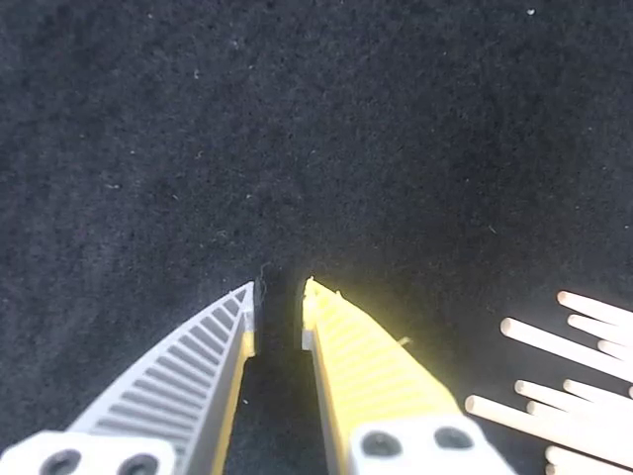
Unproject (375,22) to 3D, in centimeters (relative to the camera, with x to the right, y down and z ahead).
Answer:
(2.0, -6.1, 13.2)

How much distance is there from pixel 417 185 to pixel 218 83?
0.217 ft

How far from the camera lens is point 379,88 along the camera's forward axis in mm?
134

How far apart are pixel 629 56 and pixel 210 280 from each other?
150mm

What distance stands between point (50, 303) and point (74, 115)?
53mm

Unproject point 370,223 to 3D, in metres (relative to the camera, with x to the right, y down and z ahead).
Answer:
(0.020, -0.003, 0.137)

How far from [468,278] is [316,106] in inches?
2.80

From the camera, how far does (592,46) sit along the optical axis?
0.14 m

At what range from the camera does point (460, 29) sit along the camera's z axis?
136mm

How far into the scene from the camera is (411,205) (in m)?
0.14

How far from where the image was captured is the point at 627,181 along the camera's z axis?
0.15 metres

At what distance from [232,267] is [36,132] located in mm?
65

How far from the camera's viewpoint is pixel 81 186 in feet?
0.41

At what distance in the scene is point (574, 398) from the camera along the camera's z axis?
0.15 m

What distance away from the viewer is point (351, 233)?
0.14 metres

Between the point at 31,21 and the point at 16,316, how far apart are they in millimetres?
80

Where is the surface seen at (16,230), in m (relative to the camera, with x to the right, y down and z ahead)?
(-0.080, 0.000, 0.124)

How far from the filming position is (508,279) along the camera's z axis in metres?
0.14
